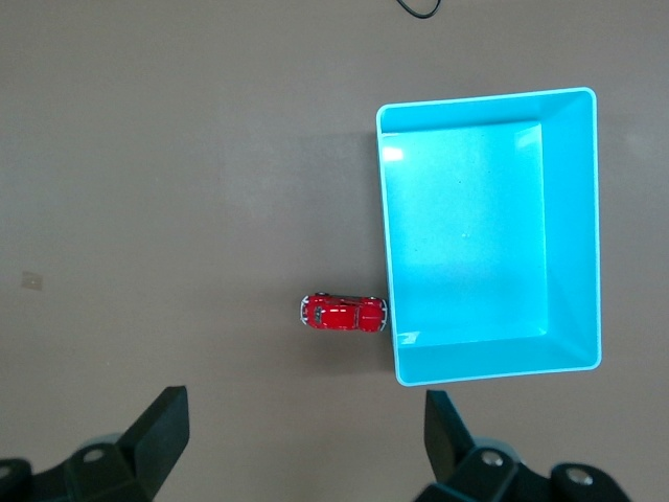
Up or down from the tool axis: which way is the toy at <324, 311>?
down
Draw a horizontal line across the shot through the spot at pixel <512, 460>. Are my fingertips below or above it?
above
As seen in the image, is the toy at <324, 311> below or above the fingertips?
above
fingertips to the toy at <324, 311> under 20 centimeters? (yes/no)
no
